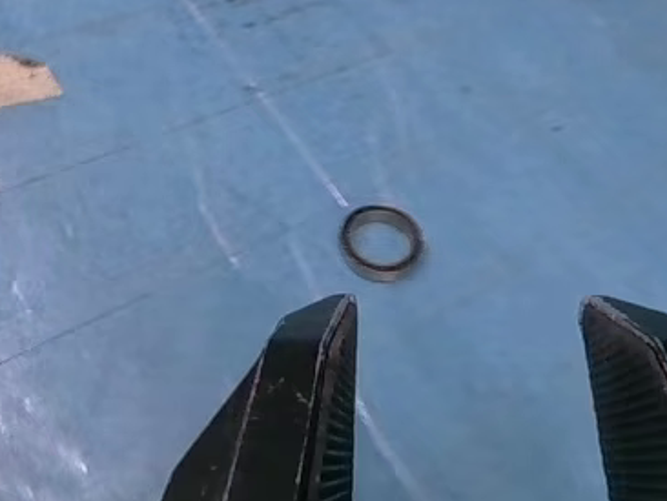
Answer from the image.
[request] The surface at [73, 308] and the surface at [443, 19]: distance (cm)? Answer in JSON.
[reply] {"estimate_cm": 14.5}
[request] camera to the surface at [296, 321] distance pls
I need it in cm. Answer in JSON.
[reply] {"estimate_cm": 8.8}
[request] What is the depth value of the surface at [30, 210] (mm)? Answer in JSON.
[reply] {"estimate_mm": 162}
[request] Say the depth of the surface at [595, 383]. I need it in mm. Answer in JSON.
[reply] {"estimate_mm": 92}
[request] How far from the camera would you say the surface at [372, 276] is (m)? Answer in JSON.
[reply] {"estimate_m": 0.163}
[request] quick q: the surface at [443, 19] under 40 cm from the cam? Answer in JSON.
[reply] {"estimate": true}
